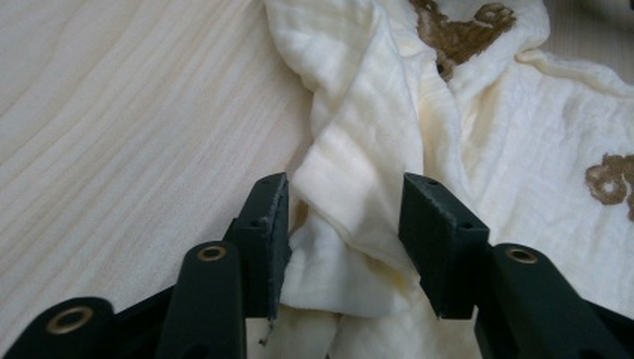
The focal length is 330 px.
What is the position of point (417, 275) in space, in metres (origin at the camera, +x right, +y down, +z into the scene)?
(0.028, 0.027, 0.091)

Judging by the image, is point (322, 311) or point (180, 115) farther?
point (180, 115)

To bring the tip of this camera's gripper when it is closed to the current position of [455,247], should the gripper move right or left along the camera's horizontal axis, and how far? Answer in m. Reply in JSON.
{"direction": "right", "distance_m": 0.020}

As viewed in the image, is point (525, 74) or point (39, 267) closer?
point (39, 267)

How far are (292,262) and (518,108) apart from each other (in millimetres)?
143

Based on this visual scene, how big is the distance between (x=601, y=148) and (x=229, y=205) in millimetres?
182

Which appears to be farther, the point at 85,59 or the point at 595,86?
the point at 595,86

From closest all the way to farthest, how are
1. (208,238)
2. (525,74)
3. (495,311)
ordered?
(495,311) < (208,238) < (525,74)

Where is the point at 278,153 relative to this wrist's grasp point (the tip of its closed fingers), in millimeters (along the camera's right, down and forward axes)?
(-25, -18, 16)

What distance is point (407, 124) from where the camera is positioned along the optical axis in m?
0.099

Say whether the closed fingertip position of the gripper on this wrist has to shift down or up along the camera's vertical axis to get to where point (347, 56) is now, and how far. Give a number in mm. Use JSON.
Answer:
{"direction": "up", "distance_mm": 51}

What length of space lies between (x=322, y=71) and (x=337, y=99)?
0.045 feet

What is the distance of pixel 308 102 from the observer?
143mm

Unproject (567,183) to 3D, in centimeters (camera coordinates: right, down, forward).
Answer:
(11.5, 0.2, 14.7)

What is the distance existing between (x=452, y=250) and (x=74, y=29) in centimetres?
17.2

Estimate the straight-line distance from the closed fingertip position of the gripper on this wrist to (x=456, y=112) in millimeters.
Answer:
52

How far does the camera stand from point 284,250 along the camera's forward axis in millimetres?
86

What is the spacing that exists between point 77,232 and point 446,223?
0.367 feet

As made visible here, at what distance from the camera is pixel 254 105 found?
0.137 meters

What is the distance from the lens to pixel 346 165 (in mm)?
99

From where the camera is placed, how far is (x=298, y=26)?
0.124m

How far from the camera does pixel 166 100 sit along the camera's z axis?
132 mm

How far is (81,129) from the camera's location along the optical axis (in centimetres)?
12.0

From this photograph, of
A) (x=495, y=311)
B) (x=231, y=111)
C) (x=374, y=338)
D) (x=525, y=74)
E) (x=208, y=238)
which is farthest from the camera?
(x=525, y=74)

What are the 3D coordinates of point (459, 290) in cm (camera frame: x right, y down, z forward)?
(3.2, 2.5, 7.2)

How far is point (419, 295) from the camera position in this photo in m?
0.094

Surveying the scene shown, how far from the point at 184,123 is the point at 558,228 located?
160mm
